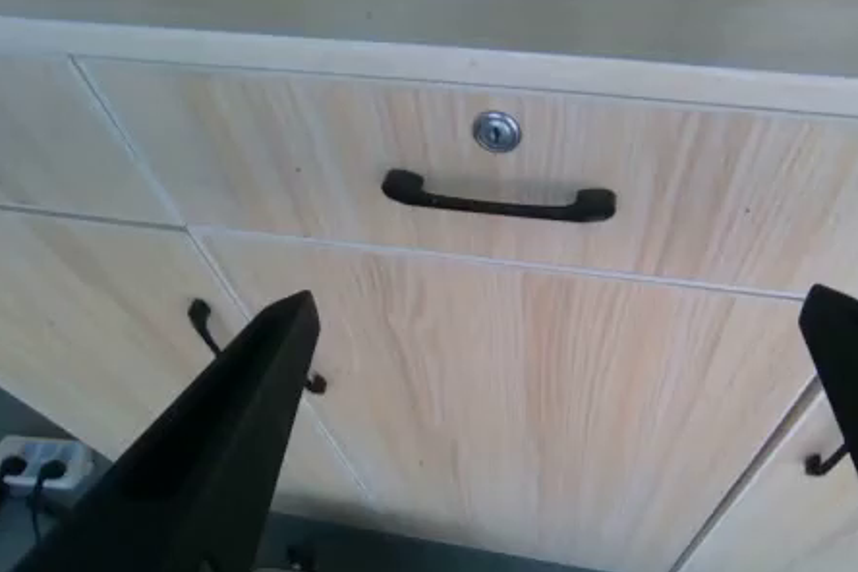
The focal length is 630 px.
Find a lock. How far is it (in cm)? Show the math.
Position in the image: (497, 130)
Edges: (472, 131), (520, 131)
Size in pixels = 520 - 472 = 48 px
Physical size ≈ 2.5 cm
Depth = focal length * physical size / size in pixels = 630 * 2.5 / 48 = 32.8 cm
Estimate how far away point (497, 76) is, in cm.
29.2
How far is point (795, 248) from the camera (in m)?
0.351
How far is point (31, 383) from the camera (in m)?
0.765
